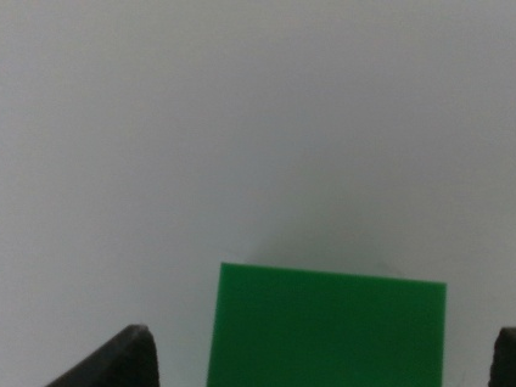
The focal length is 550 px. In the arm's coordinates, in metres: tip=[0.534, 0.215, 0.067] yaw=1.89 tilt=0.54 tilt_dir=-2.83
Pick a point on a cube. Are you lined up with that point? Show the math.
Cube: pixel (326, 353)
Where the gripper would land: (325, 363)
Offset right in the image ≈ 0.000 m
Offset up in the image ≈ 0.002 m
Image right, in the arm's axes = (cos(yaw), sin(yaw)) = (cos(1.89), sin(1.89)) = (-0.314, 0.949)
Image up, in the arm's axes = (-sin(yaw), cos(yaw)) = (-0.949, -0.314)
Move = offset right * image right + offset up * image up = 0.000 * (-0.314, 0.949) + 0.002 * (-0.949, -0.314) = (-0.002, -0.001) m
New position = tip + move = (0.534, 0.215) + (-0.002, -0.001) = (0.532, 0.214) m
Length of the move = sqrt((-0.002)^2 + (-0.001)^2) = 0.002 m
Lined up (within 0.02 m)? 0.002 < 0.02, so yes
